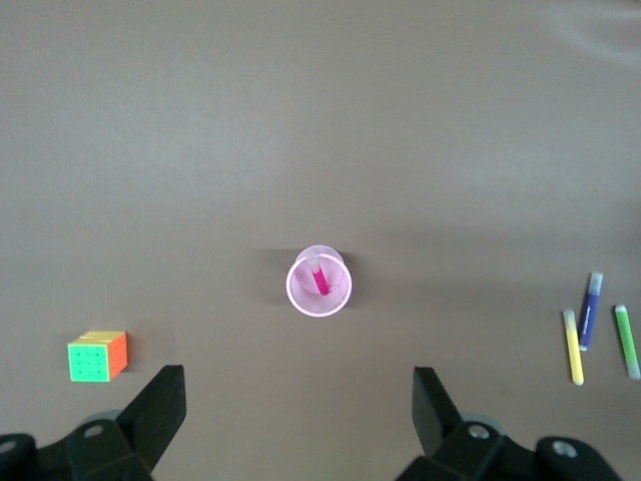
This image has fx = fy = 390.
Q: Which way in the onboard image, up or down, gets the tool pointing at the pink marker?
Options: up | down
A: up
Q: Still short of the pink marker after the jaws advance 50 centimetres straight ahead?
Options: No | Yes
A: No
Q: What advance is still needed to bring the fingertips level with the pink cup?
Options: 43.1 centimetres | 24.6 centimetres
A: 43.1 centimetres
